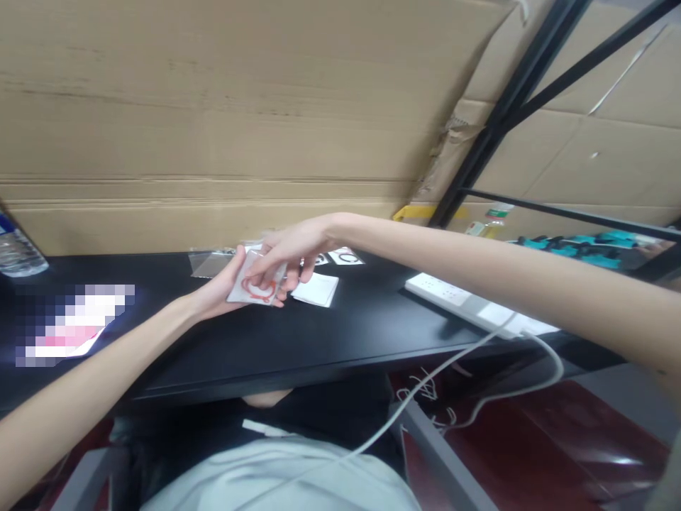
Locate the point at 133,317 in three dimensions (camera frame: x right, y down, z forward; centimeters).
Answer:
(-33.9, 13.7, 29.9)

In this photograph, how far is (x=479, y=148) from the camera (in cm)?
56.2

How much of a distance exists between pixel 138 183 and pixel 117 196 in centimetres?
6.2

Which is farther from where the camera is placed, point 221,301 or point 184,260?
point 184,260

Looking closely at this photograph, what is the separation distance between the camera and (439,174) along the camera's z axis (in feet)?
1.89

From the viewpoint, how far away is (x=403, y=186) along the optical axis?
618mm

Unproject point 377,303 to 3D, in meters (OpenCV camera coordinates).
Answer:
(0.067, 0.120, 0.447)

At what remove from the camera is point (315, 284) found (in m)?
0.45

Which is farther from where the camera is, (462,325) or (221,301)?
(462,325)

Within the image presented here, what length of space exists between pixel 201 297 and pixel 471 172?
0.69 m

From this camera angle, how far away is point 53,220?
344 millimetres

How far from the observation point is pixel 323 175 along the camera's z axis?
20.64 inches

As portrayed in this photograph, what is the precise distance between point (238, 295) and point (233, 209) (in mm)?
322

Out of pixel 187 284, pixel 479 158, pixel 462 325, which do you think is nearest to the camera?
pixel 187 284

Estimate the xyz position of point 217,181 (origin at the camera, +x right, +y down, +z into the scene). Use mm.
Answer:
(-276, -221, 443)

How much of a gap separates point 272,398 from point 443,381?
33.47 inches

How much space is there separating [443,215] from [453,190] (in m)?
0.09

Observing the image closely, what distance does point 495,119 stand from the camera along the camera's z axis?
1.705 feet

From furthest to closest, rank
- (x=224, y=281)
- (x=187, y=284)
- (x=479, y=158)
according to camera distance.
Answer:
1. (x=479, y=158)
2. (x=187, y=284)
3. (x=224, y=281)

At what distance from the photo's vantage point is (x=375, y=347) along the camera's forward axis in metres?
0.36

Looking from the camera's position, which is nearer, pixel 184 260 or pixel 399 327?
pixel 399 327

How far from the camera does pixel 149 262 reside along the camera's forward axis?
421 millimetres

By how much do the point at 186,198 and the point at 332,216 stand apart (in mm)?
421
